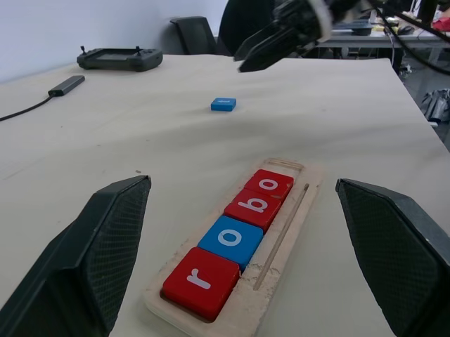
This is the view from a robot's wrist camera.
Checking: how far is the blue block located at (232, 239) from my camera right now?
~6.3 inches
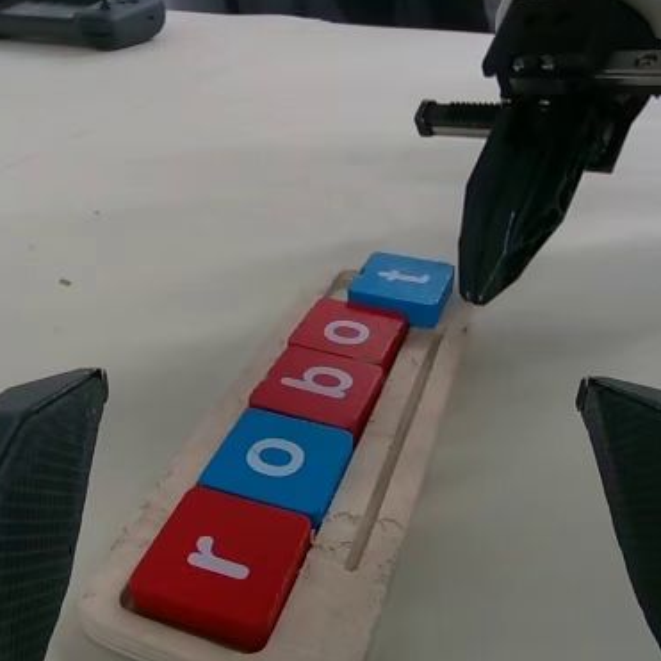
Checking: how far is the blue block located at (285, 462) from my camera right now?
~6.5 inches
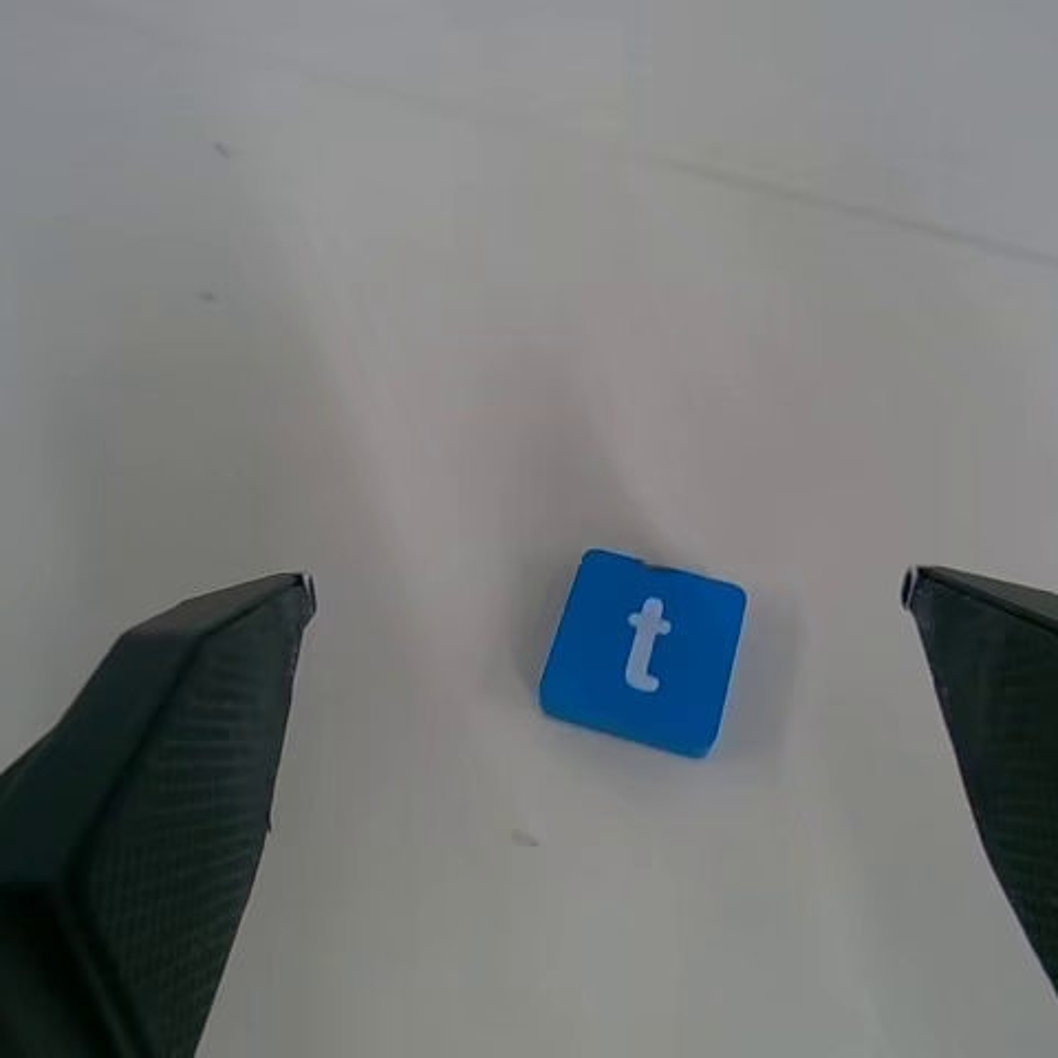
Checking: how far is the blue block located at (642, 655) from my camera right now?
~6.4 inches
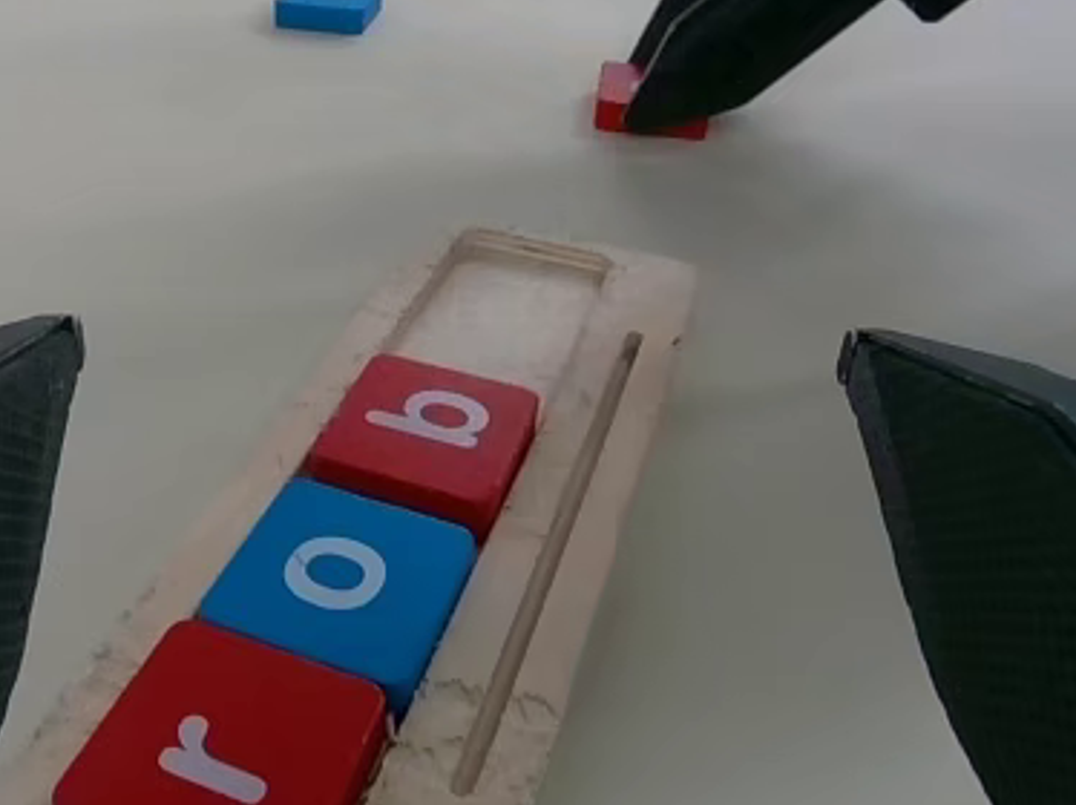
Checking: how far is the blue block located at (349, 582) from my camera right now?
~5.8 inches
